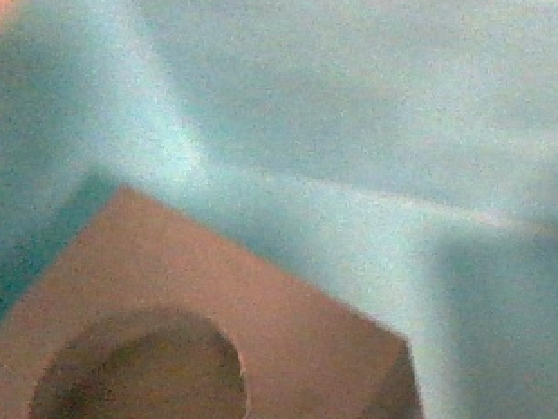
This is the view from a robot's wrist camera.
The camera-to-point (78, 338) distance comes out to 18.5 cm.
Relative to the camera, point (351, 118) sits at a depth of 25.2 cm.
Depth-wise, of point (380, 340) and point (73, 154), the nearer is point (380, 340).
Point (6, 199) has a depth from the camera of 23.2 cm.
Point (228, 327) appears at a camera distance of 17.6 cm.
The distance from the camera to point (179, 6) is 23.7 cm.
